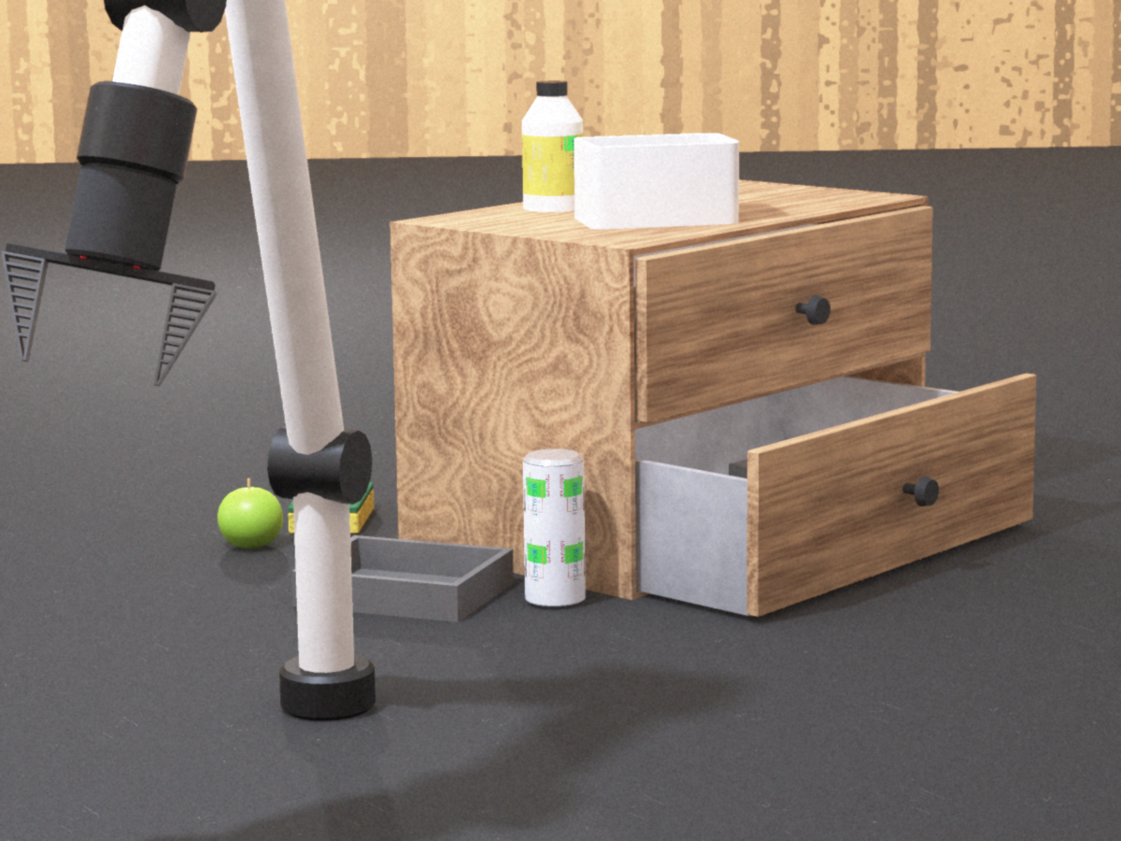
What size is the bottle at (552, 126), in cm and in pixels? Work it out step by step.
Physical size ≈ 12.4 cm
Edge pixels: (552, 80), (552, 211)
Apparent size = 211 − 80 = 131 px
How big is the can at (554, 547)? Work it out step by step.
Physical size ≈ 13.9 cm
Edge pixels: (553, 448), (555, 608)
Apparent size = √((555 − 553)² + (608 − 448)²) = 160 px
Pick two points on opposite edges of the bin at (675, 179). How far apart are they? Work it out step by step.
Physical size ≈ 15.2 cm
Edge pixels: (574, 183), (738, 178)
Apparent size = √((738 − 574)² + (183 − 178)²) = 164 px
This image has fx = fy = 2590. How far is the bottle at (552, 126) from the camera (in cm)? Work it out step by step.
Depth = focal length × physical size / apparent size = 2590 × 12.4 / 131 = 245.2 cm
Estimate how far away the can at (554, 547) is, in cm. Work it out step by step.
Depth = focal length × physical size / apparent size = 2590 × 13.9 / 160 = 225.0 cm
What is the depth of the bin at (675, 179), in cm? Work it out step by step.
Depth = focal length × physical size / apparent size = 2590 × 15.2 / 164 = 240.0 cm
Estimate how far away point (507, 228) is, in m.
2.37
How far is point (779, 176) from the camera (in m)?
5.41
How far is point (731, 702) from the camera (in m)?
2.00
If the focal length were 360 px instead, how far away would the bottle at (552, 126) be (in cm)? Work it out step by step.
Depth = focal length × physical size / apparent size = 360 × 12.4 / 131 = 34.1 cm
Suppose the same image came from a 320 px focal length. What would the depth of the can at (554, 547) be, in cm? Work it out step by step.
Depth = focal length × physical size / apparent size = 320 × 13.9 / 160 = 27.8 cm
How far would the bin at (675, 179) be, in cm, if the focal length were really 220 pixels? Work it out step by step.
Depth = focal length × physical size / apparent size = 220 × 15.2 / 164 = 20.4 cm
